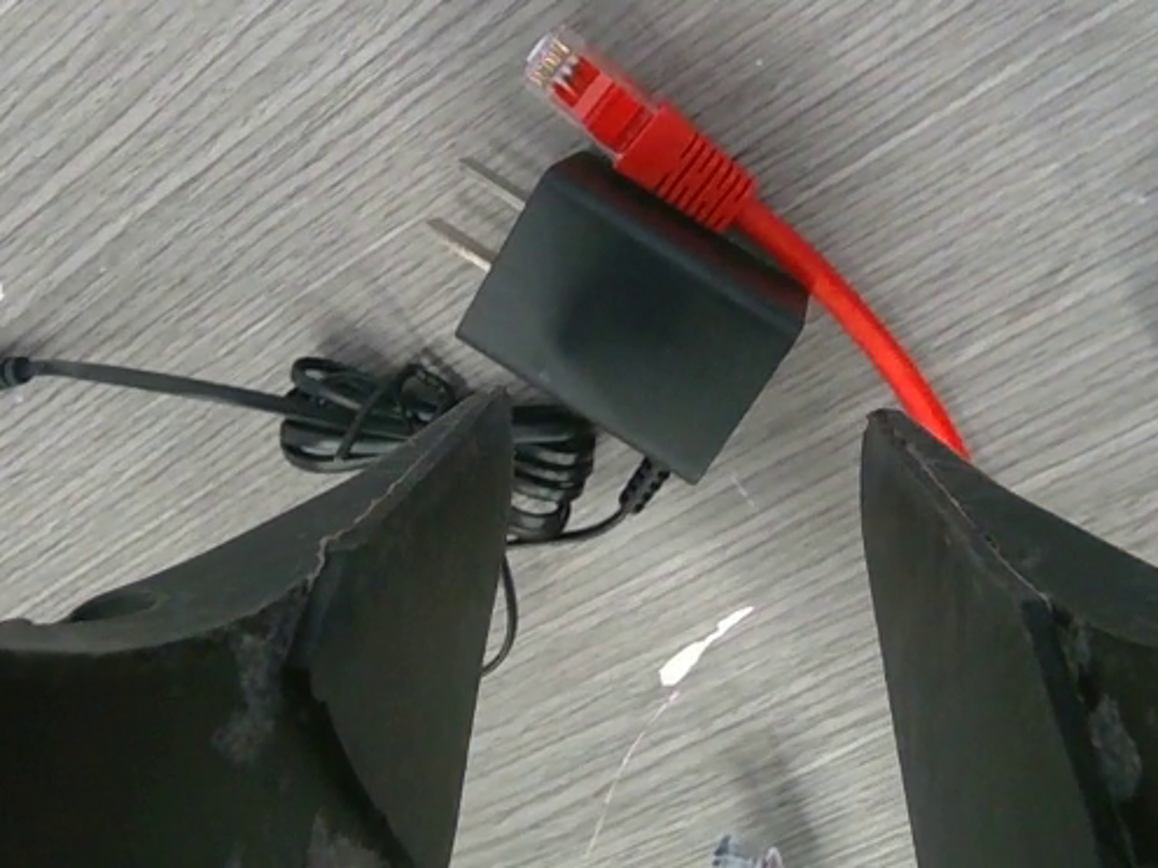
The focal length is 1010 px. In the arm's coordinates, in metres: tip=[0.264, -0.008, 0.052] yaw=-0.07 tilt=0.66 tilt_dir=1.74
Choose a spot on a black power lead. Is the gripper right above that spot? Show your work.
Black power lead: at (349, 411)
Going straight down, the gripper lands at: (696, 387)
Gap right in the picture ≈ -0.070 m
Gap up in the picture ≈ -0.013 m
Picture right, in the arm's axes = (cos(yaw), sin(yaw)) = (cos(-0.07), sin(-0.07)) = (0.998, -0.070)
Picture up, in the arm's axes = (-sin(yaw), cos(yaw)) = (0.070, 0.998)
Move = gap right × picture right + gap up × picture up = -0.070 × (0.998, -0.070) + (-0.013) × (0.070, 0.998) = (-0.071, -0.008) m
New position = tip + move = (0.264, -0.008) + (-0.071, -0.008) = (0.193, -0.016) m
Distance to move = √((-0.071)² + (-0.008)²) = 0.071 m
Lined up (within 0.02 m)? 0.071 ≥ 0.02, so no
